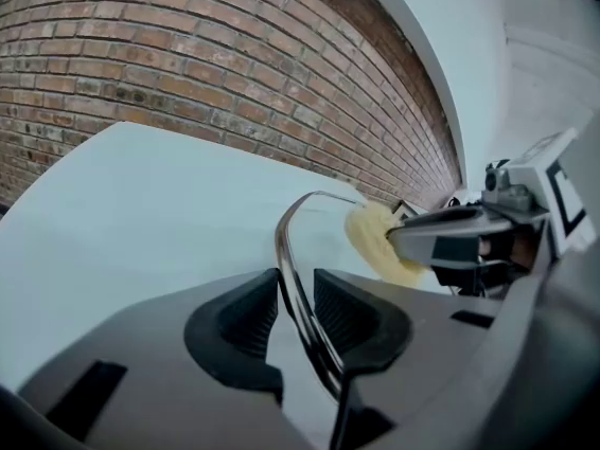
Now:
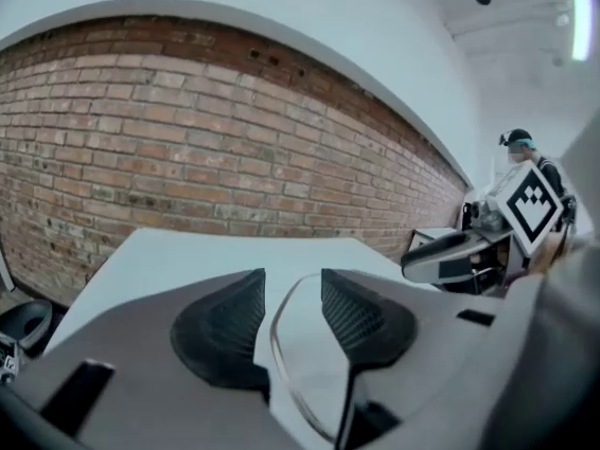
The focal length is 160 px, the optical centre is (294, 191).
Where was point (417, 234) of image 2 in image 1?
[403, 205]
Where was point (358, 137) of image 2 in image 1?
[385, 84]
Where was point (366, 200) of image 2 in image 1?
[371, 153]
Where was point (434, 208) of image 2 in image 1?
[426, 188]
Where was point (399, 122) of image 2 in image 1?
[428, 88]
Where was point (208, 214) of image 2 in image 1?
[203, 119]
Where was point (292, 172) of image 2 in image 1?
[307, 94]
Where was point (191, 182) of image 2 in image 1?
[190, 78]
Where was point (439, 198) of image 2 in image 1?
[434, 181]
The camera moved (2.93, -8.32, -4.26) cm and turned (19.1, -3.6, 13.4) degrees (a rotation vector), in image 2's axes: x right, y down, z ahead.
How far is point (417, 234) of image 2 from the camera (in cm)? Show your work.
Match in image 1: (403, 205)
Lens distortion: too large to triangulate
Depth ≈ 111.9 cm
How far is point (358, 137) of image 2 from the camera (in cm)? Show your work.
Match in image 1: (385, 84)
Lens distortion: too large to triangulate
Depth ≈ 73.7 cm
